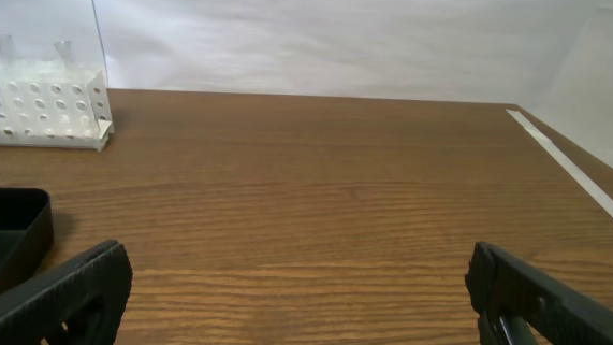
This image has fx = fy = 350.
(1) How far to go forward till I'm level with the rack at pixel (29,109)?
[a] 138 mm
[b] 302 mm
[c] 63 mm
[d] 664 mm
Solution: b
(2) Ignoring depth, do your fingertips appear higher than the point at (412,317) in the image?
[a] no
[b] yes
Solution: b
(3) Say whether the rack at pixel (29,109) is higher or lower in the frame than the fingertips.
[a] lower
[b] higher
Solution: b
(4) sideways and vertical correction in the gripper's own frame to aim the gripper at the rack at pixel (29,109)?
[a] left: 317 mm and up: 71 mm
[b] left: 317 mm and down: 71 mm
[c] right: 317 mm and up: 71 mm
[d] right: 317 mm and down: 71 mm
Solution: b
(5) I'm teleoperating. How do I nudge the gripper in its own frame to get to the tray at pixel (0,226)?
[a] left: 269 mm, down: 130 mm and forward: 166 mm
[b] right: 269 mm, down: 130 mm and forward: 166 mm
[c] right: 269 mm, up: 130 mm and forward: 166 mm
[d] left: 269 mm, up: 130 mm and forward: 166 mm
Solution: a
